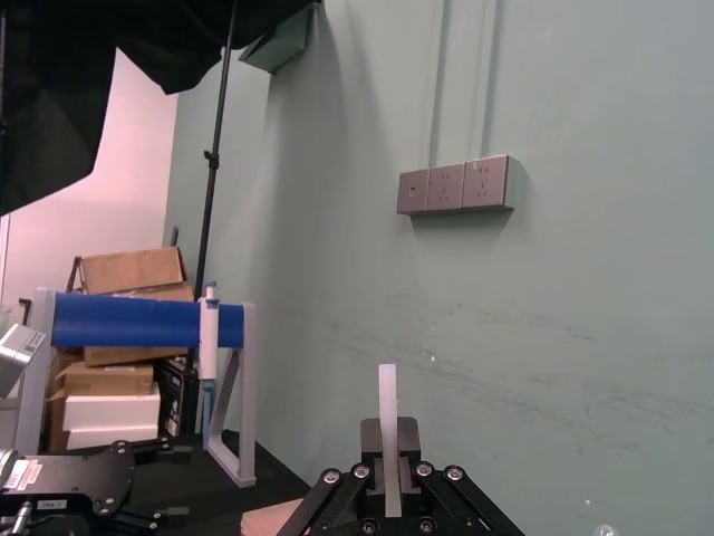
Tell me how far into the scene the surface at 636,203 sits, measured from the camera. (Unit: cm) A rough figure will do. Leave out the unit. 61
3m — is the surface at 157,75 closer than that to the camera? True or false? true
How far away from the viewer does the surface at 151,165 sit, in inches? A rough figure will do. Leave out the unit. 98
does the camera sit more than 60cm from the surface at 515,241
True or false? true
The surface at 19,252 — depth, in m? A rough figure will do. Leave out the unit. 2.18
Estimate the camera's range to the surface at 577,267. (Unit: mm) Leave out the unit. 665
